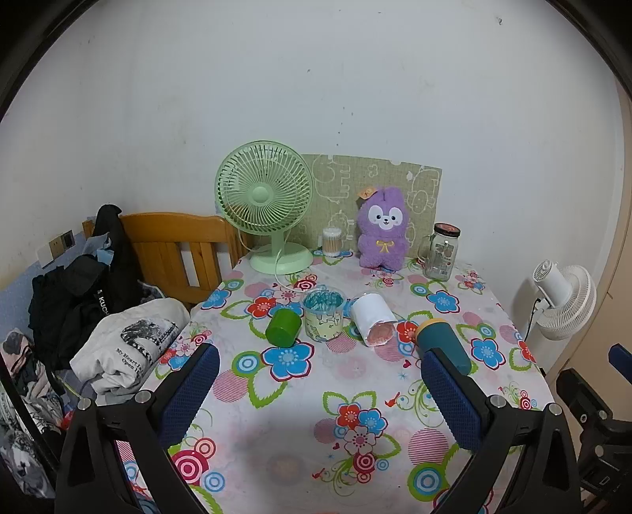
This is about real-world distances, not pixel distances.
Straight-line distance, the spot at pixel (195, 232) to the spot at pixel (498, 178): 101cm.
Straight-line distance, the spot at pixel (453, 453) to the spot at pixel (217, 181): 65cm.
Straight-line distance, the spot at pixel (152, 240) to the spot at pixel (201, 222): 27cm.
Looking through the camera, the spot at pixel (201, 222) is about 72cm away.
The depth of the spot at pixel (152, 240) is 78cm.
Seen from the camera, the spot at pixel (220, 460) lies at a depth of 22cm.
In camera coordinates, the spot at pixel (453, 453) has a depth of 22cm.
